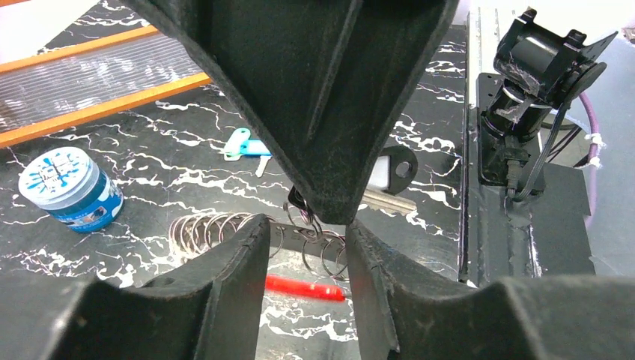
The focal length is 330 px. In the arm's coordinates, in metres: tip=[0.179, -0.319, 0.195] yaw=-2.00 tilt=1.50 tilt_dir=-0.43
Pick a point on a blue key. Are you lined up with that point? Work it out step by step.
Blue key: at (243, 144)
Spot straight below the gripper: (306, 221)
Offset right in the image ≈ -0.086 m
Offset up in the image ≈ 0.206 m
Image right, in the arm's axes = (cos(yaw), sin(yaw)) = (cos(-2.00), sin(-2.00)) = (-0.416, -0.909)
Image up, in the arm's axes = (-sin(yaw), cos(yaw)) = (0.909, -0.416)
Move = offset right * image right + offset up * image up = -0.086 * (-0.416, -0.909) + 0.206 * (0.909, -0.416) = (0.223, -0.008) m
New position = tip + move = (0.179, -0.319) + (0.223, -0.008) = (0.402, -0.327) m
Distance to move = sqrt(0.223^2 + (-0.008)^2) = 0.223 m
Lined up (within 0.02 m)? 0.223 >= 0.02, so no
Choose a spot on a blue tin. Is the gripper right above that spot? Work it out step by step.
Blue tin: at (71, 187)
Spot straight below the gripper: (306, 221)
Offset right in the image ≈ -0.225 m
Offset up in the image ≈ 0.100 m
Image right, in the arm's axes = (cos(yaw), sin(yaw)) = (cos(-2.00), sin(-2.00)) = (-0.416, -0.909)
Image up, in the arm's axes = (-sin(yaw), cos(yaw)) = (0.909, -0.416)
Move = offset right * image right + offset up * image up = -0.225 * (-0.416, -0.909) + 0.100 * (0.909, -0.416) = (0.184, 0.163) m
New position = tip + move = (0.179, -0.319) + (0.184, 0.163) = (0.363, -0.156) m
Distance to move = sqrt(0.184^2 + 0.163^2) = 0.246 m
Lined up (within 0.02 m)? 0.246 >= 0.02, so no
